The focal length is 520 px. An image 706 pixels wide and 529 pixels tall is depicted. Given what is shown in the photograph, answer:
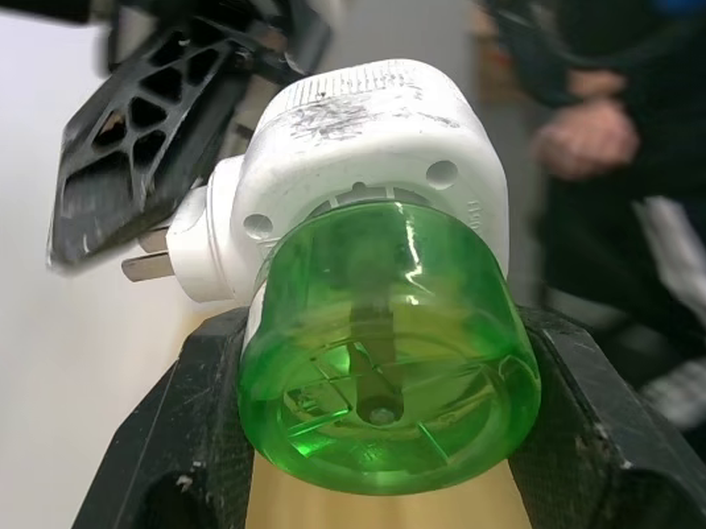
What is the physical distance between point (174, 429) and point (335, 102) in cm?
6.1

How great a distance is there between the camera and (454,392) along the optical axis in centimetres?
7.0

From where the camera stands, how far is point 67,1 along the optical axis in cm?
14.6

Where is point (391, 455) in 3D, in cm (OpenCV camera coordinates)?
(0.5, 2.8, 7.6)

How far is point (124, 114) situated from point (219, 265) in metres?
0.042

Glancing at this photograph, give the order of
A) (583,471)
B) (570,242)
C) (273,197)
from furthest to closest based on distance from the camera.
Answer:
(570,242)
(273,197)
(583,471)

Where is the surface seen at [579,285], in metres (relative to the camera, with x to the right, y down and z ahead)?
(0.395, 0.037, 0.933)

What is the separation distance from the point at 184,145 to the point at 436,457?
8.1cm

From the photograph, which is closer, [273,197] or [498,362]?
[498,362]

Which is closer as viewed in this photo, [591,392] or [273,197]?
[591,392]

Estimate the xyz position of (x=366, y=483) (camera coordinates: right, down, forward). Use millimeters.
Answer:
(2, 33, 78)

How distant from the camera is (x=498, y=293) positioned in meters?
0.073

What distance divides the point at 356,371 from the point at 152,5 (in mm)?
112

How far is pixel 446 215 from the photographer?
0.272 ft

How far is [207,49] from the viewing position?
128mm

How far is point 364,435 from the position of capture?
0.244 feet

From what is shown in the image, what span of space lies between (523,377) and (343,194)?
4.1cm

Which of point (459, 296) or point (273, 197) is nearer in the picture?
point (459, 296)

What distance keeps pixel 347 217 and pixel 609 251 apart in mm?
923

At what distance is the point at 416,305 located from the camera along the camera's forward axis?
63 millimetres

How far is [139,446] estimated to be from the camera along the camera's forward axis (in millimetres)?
59

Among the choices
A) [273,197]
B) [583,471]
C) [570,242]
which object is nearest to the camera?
[583,471]

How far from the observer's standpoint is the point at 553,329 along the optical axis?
0.079 meters
